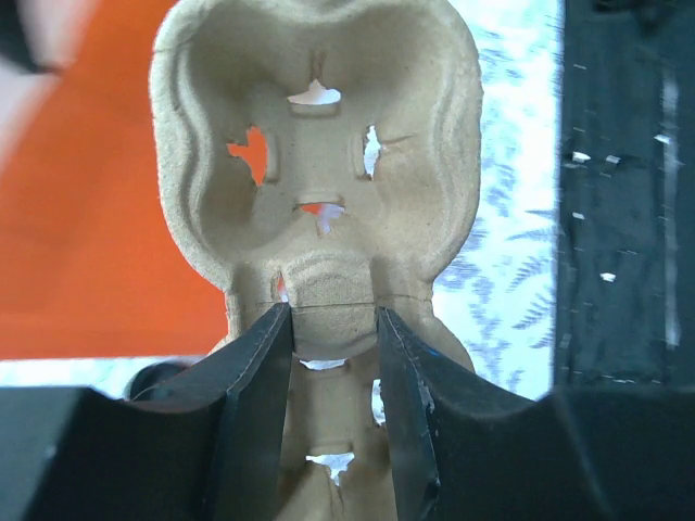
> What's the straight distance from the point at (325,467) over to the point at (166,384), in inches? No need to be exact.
Approx. 4 inches
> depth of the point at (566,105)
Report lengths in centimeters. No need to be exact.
Approx. 35 centimeters
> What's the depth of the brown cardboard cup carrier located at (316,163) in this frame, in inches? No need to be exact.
Approx. 6 inches
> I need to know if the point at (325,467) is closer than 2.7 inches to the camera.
No
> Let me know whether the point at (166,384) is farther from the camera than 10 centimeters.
No
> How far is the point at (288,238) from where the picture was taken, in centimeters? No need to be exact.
Approx. 15 centimeters
